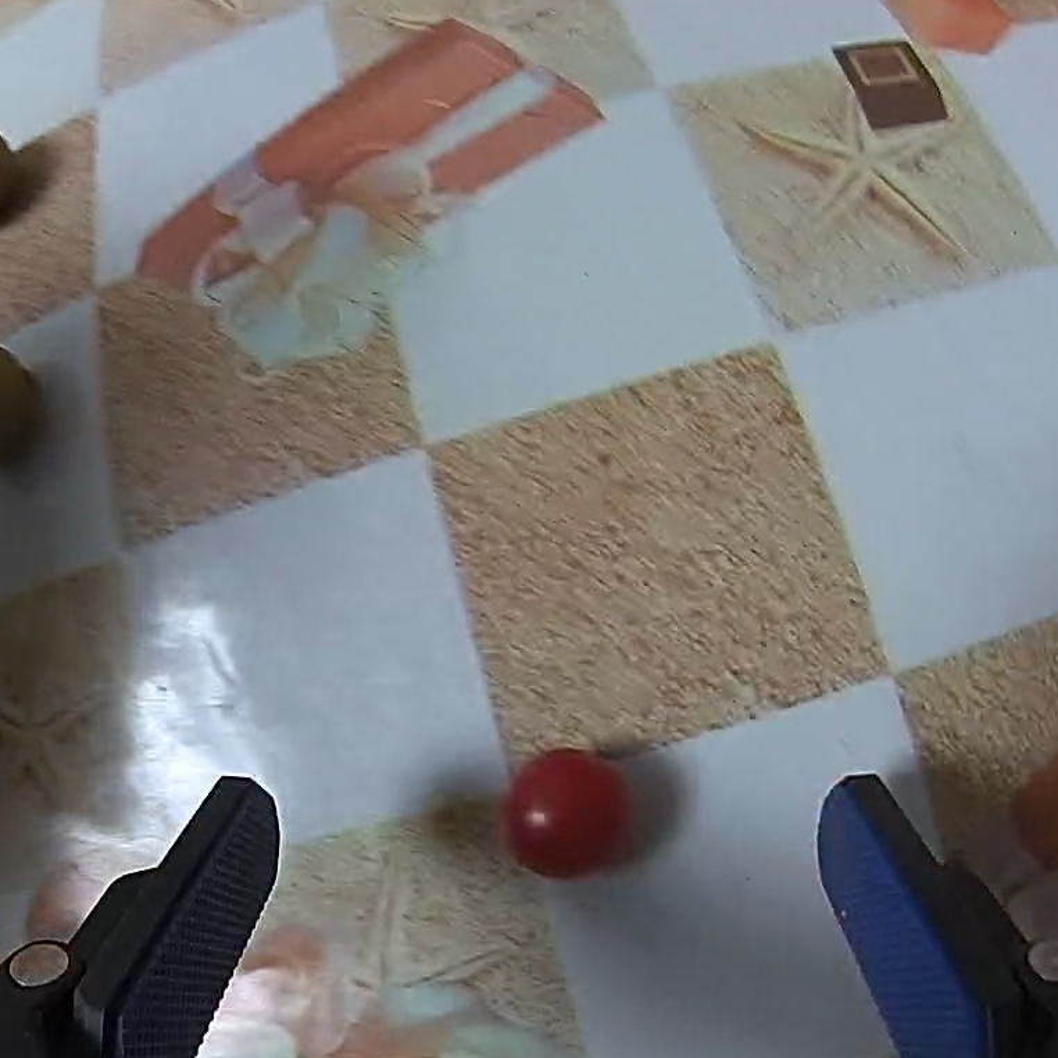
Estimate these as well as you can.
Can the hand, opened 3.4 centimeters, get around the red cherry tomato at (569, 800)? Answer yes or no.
Yes.
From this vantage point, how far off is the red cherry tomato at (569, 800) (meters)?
0.122 meters.
